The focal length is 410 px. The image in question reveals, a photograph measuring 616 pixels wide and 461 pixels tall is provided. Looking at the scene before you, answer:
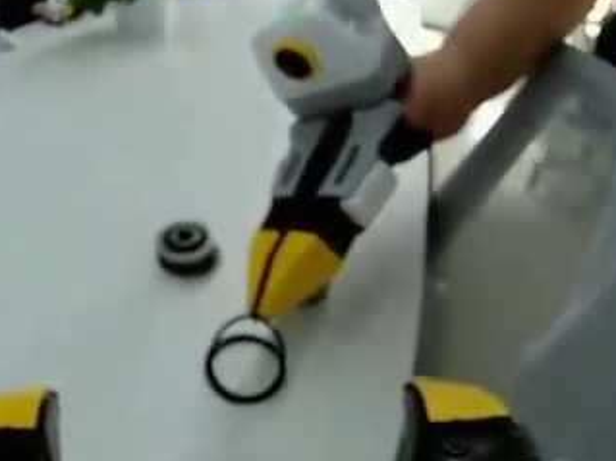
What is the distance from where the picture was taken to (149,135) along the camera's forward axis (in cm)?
42.0

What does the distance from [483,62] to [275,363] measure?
243 millimetres

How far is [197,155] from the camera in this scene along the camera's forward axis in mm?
395

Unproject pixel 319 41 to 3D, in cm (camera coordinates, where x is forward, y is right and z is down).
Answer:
(19.8, 0.9, -9.7)

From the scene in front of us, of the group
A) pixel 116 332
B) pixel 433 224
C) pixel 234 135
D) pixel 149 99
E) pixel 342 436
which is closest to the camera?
pixel 342 436

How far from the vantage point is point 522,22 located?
0.245 meters

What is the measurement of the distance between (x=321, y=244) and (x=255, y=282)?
0.042 m

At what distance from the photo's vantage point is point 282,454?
0.616 feet

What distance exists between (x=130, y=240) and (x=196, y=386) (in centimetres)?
13.6

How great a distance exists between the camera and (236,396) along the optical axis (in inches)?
8.14

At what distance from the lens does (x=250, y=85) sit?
562mm

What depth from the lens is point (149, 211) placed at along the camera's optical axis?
31.9 cm

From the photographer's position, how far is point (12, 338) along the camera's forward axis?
204mm

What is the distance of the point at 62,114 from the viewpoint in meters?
0.451

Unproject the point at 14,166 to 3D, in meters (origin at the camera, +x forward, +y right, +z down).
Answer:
(0.349, -0.307, -0.065)

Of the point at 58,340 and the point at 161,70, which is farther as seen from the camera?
the point at 161,70

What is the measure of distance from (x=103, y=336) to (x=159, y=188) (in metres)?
0.163

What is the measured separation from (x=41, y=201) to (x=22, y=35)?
0.928 m

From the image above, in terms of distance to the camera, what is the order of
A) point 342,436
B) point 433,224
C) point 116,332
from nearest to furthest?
1. point 342,436
2. point 116,332
3. point 433,224

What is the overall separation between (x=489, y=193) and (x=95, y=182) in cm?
36.0

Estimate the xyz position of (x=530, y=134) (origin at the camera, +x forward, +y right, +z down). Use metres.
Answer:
(0.298, 0.187, -0.074)

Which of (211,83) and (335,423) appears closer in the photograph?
(335,423)

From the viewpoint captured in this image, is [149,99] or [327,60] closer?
[327,60]
